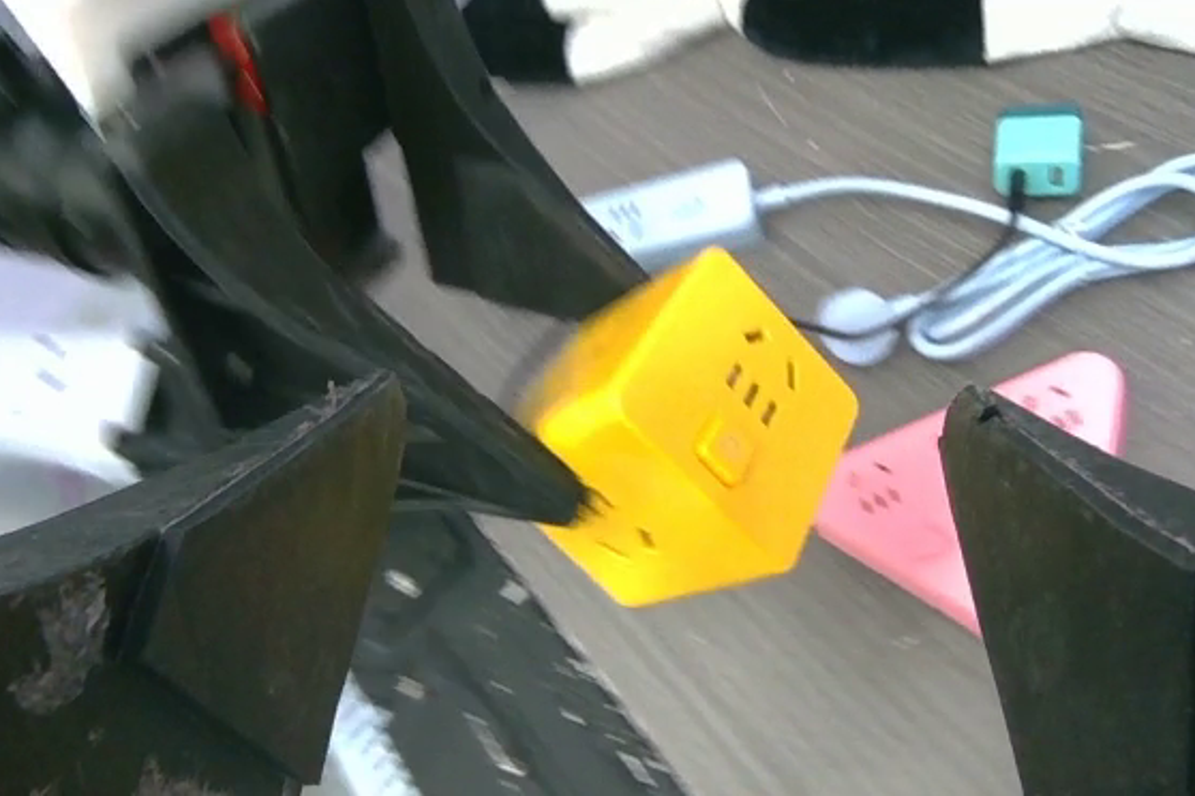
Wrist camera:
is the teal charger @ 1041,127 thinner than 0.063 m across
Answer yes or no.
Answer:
yes
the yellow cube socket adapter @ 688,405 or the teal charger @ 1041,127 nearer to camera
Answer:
the yellow cube socket adapter
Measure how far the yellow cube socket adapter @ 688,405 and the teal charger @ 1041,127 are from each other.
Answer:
33.2 cm
